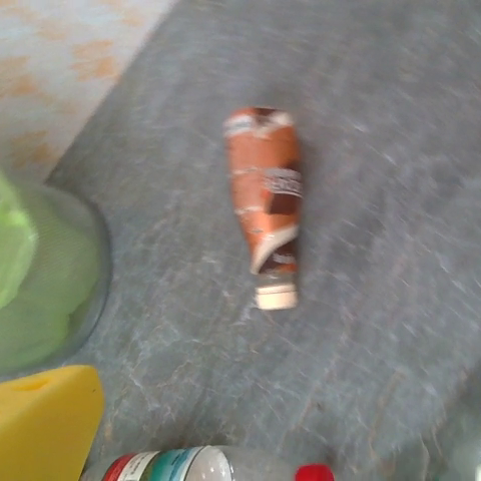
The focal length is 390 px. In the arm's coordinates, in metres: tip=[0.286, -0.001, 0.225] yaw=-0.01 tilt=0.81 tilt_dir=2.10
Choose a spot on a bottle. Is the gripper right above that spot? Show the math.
Bottle: at (206, 463)
Going straight down, the gripper lands at: (438, 344)
Gap right in the picture ≈ -0.166 m
Gap up in the picture ≈ -0.089 m
Picture right, in the arm's axes = (cos(yaw), sin(yaw)) = (cos(-0.01), sin(-0.01)) = (1.000, -0.010)
Picture up, in the arm's axes = (-sin(yaw), cos(yaw)) = (0.010, 1.000)
Move = gap right × picture right + gap up × picture up = -0.166 × (1.000, -0.010) + (-0.089) × (0.010, 1.000) = (-0.167, -0.087) m
Goal = tip + move = (0.286, -0.001) + (-0.167, -0.087) = (0.119, -0.088) m
Distance to move = √((-0.167)² + (-0.087)²) = 0.188 m
Lined up (within 0.02 m)? 0.188 ≥ 0.02, so no
